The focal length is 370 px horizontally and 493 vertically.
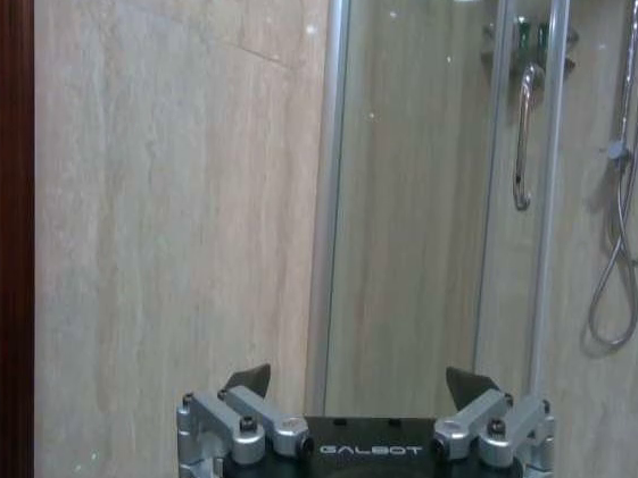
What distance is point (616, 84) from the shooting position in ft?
3.575

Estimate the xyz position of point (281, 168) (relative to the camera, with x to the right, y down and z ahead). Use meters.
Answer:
(-0.076, -0.107, 0.766)

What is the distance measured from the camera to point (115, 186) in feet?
1.954

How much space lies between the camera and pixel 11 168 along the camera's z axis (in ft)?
1.675

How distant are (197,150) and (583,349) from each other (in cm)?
119.2

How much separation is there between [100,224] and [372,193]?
468 mm

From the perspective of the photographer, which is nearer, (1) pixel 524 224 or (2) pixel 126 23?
(1) pixel 524 224

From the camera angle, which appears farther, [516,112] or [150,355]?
[150,355]

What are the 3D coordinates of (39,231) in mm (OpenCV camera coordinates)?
(-393, -8, 544)

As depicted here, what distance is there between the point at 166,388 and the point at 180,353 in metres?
0.050

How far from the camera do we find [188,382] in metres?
0.680

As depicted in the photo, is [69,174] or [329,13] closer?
[69,174]

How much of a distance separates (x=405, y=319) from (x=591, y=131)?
923mm

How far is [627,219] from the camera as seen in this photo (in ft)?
3.441

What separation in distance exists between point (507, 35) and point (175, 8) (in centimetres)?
52.8

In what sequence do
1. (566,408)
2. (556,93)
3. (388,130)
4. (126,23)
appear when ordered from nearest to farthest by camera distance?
(556,93)
(126,23)
(388,130)
(566,408)

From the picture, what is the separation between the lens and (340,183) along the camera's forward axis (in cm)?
80.1

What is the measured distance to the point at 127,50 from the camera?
59.6 centimetres

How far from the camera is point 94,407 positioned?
59.7 centimetres

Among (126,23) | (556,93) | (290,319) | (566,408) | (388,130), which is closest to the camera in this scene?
(556,93)

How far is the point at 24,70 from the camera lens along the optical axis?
1.679 ft

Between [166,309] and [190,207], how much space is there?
0.139 meters

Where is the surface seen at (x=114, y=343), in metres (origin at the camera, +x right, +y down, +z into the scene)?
(-0.327, 0.126, 0.608)
